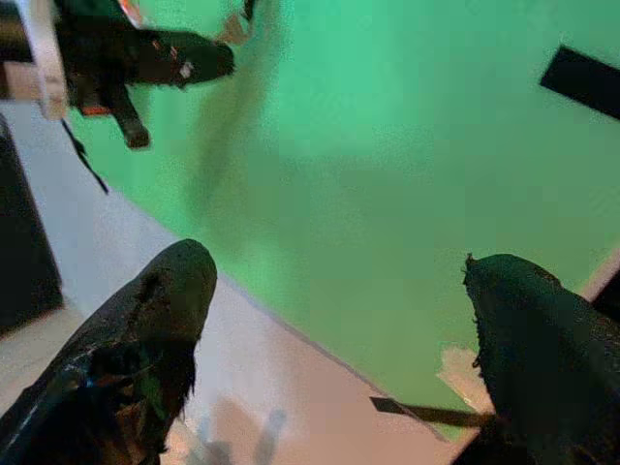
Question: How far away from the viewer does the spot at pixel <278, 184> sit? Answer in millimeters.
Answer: about 323 mm

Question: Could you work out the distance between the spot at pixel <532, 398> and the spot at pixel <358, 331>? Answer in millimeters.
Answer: about 272 mm

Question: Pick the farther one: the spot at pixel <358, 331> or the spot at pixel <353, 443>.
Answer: the spot at pixel <353, 443>

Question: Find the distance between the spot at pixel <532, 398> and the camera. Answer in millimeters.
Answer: about 72 mm

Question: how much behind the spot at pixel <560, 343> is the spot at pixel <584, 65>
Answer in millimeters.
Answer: about 110 mm

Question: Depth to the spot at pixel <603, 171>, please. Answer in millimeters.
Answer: about 187 mm

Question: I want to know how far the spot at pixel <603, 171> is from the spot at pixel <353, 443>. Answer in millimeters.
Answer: about 358 mm

